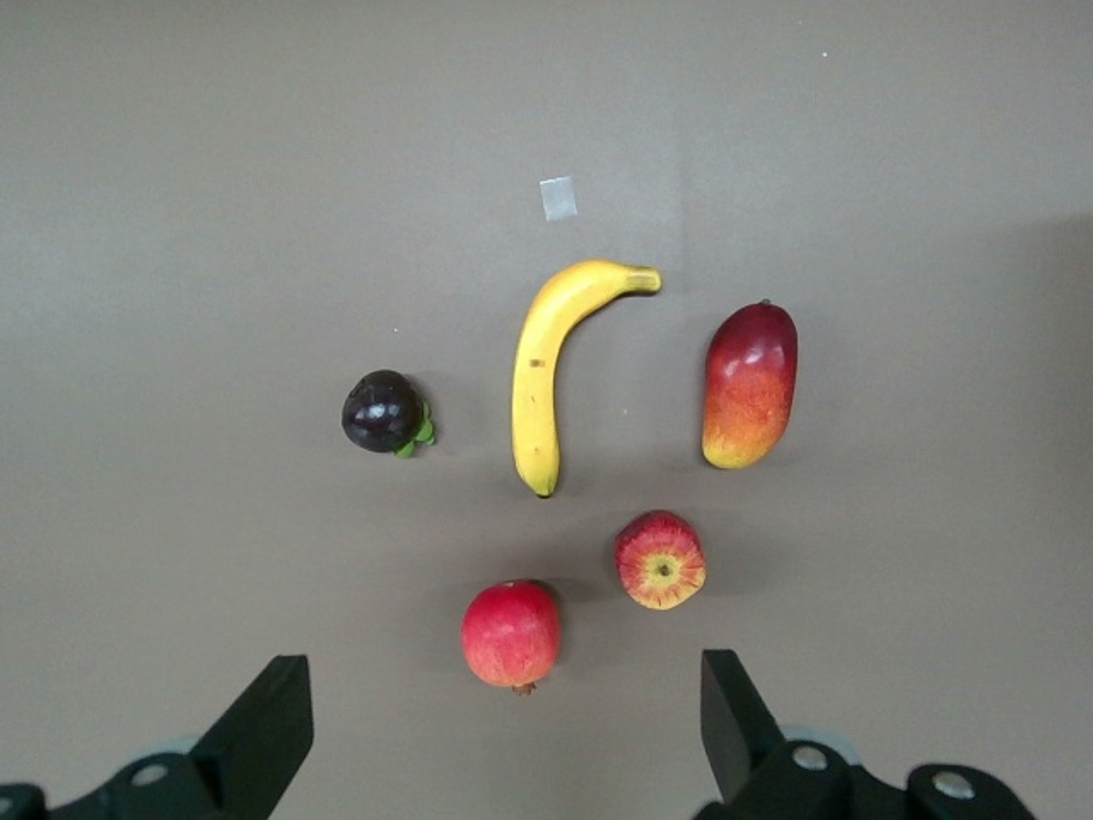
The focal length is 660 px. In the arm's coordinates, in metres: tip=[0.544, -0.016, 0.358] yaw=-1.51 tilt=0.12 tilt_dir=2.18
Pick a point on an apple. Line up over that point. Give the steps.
Apple: pixel (658, 550)
Going straight down, the gripper lands at: (584, 427)
Gap right in the picture ~ 0.054 m
Gap up in the picture ~ -0.080 m
Picture right, in the arm's axes = (cos(yaw), sin(yaw)) = (cos(-1.51), sin(-1.51)) = (0.061, -0.998)
Picture up, in the arm's axes = (-sin(yaw), cos(yaw)) = (0.998, 0.061)
Move = gap right * picture right + gap up * picture up = 0.054 * (0.061, -0.998) + (-0.080) * (0.998, 0.061) = (-0.077, -0.059) m
New position = tip + move = (0.544, -0.016) + (-0.077, -0.059) = (0.467, -0.075) m
Length of the move = sqrt((-0.077)**2 + (-0.059)**2) = 0.097 m
Already lined up (within 0.02 m)? 0.097 >= 0.02, so no
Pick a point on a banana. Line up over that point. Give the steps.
Banana: pixel (586, 286)
Going straight down, the gripper lands at: (584, 427)
Gap right in the picture ~ 0.005 m
Gap up in the picture ~ 0.108 m
Picture right, in the arm's axes = (cos(yaw), sin(yaw)) = (cos(-1.51), sin(-1.51)) = (0.061, -0.998)
Picture up, in the arm's axes = (-sin(yaw), cos(yaw)) = (0.998, 0.061)
Move = gap right * picture right + gap up * picture up = 0.005 * (0.061, -0.998) + 0.108 * (0.998, 0.061) = (0.108, 0.002) m
New position = tip + move = (0.544, -0.016) + (0.108, 0.002) = (0.652, -0.014) m
Length of the move = sqrt(0.108**2 + 0.002**2) = 0.108 m
Already lined up (within 0.02 m)? 0.108 >= 0.02, so no
